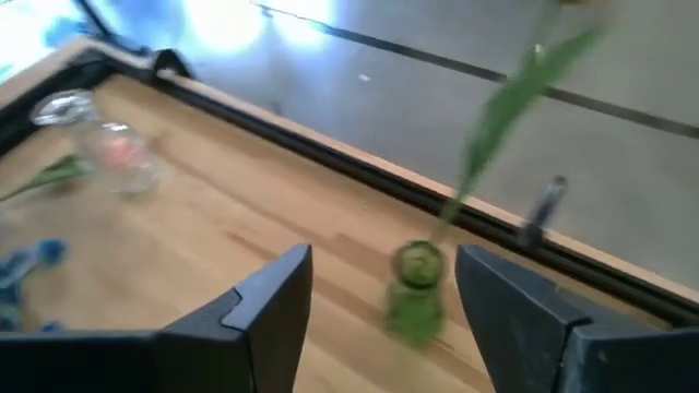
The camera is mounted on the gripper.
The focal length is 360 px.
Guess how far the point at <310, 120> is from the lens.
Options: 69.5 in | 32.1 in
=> 69.5 in
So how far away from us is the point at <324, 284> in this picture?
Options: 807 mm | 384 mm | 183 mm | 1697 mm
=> 384 mm
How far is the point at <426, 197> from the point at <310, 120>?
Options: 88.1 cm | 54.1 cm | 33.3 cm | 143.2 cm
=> 143.2 cm
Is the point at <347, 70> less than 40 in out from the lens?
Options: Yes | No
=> No
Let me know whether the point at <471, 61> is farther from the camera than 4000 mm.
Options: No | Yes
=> No
